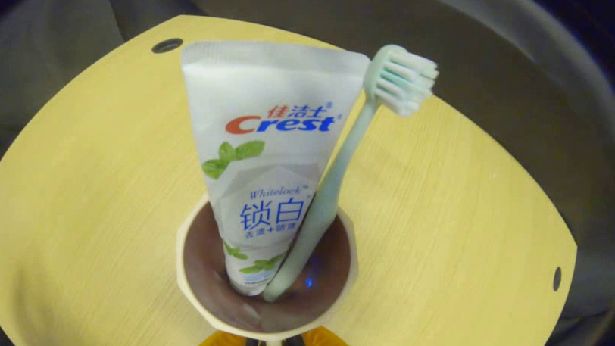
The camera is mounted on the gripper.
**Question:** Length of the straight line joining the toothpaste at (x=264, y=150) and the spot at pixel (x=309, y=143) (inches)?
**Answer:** 0.5 inches.

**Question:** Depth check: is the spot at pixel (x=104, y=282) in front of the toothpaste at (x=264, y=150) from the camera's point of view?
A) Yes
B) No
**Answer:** B) No

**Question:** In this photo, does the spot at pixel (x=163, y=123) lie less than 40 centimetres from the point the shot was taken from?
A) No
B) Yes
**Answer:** B) Yes

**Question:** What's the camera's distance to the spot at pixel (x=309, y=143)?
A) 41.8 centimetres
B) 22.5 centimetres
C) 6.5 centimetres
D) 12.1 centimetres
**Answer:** C) 6.5 centimetres

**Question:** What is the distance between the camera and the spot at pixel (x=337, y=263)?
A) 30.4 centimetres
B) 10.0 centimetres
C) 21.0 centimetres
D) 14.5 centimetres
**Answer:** B) 10.0 centimetres

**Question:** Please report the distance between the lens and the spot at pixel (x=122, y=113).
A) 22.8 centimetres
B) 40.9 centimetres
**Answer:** A) 22.8 centimetres

